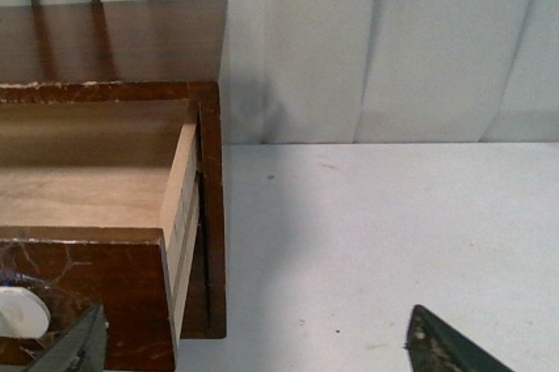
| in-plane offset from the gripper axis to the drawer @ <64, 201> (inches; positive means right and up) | (-4.1, -4.4) |
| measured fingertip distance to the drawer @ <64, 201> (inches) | 11.1 |
